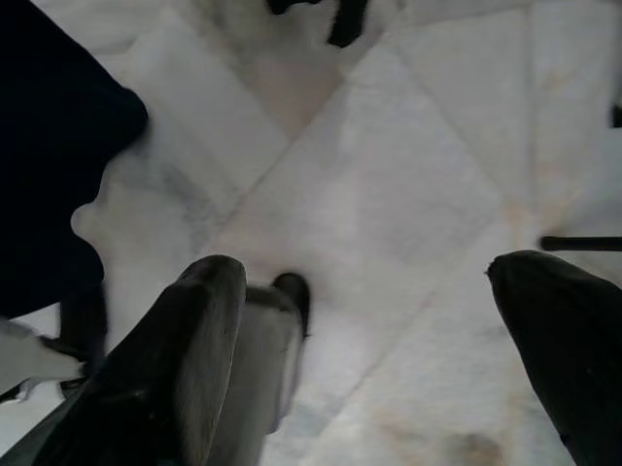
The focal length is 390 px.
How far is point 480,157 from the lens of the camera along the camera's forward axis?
25.03 inches

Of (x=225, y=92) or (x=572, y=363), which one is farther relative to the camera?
(x=225, y=92)

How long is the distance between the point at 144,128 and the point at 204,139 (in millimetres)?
95

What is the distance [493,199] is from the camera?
0.640 m

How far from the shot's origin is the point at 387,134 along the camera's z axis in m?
0.626

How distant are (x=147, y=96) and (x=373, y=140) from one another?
14.18 inches

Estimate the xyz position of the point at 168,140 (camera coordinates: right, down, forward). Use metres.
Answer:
(-0.221, -0.134, 0.612)

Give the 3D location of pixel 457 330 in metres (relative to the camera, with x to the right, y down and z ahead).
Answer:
(0.244, 0.173, 0.646)

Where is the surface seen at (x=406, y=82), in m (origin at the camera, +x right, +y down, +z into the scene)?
(0.154, -0.231, 0.625)

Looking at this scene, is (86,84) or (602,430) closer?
(602,430)

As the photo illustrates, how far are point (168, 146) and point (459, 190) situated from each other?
469mm

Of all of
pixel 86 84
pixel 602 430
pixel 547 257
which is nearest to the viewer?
pixel 602 430

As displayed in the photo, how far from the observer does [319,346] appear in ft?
2.081

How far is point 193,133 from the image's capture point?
2.012 feet

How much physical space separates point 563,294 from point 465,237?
1.975 ft

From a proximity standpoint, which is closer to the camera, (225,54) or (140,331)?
(140,331)

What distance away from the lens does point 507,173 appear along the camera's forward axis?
25.18 inches

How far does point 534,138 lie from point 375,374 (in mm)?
467

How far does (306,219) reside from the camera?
0.626 meters

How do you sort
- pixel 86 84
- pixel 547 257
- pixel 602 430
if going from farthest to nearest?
pixel 86 84 > pixel 547 257 > pixel 602 430

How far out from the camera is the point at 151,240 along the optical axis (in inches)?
24.32

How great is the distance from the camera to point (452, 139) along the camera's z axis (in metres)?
0.632

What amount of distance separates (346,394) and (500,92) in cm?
55.2
